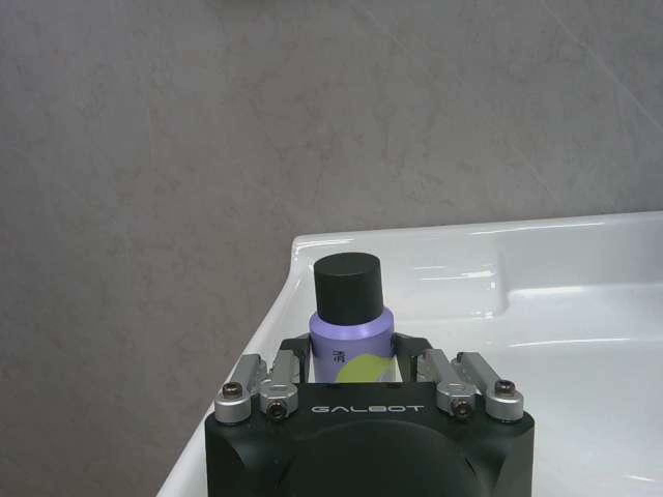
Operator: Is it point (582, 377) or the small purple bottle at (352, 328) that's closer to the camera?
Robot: It looks like the small purple bottle at (352, 328) is nearer.
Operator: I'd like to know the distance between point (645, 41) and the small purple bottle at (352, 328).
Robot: About 15.4 in, straight-line.
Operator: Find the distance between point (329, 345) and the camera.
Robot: I'd estimate 7.8 in.
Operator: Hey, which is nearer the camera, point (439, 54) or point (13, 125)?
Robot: Point (439, 54).
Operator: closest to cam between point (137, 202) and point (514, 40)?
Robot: I'd say point (514, 40).
